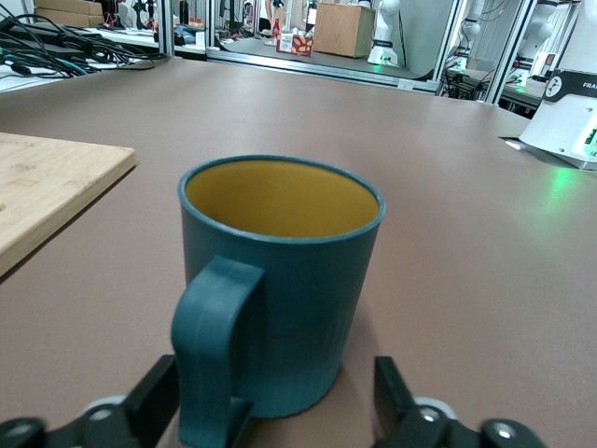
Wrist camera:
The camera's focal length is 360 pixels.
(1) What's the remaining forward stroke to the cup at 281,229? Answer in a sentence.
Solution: The remaining forward travel before the fingers are even with the cup at 281,229 is 1.1 in.
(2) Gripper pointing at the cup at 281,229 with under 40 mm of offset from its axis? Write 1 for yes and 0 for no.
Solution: 0
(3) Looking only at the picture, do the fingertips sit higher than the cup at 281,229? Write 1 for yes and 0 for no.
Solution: 0.
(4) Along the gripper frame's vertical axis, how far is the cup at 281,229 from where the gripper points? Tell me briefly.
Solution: It's 2.3 in up in the gripper's frame.
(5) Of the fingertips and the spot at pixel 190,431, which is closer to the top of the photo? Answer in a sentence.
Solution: The fingertips are closer to the top edge than the spot at pixel 190,431.
